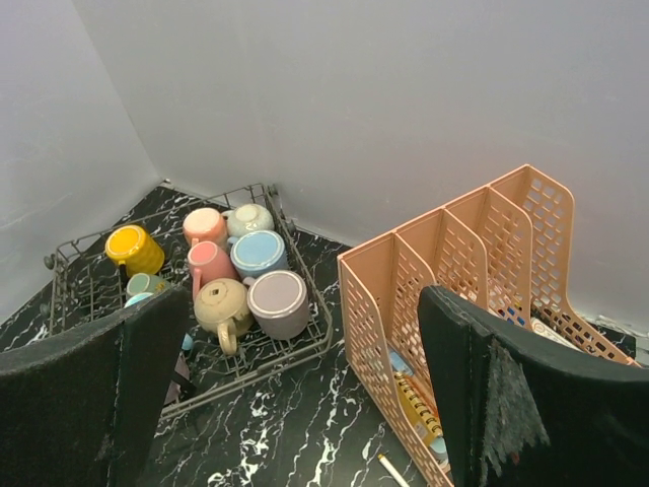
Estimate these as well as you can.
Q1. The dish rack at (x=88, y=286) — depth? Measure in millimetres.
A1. 845

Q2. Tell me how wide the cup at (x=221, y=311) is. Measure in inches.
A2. 4.3

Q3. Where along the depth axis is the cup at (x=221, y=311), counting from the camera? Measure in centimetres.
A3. 66.6

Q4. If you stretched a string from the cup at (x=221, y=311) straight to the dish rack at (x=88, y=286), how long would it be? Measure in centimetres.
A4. 37.8

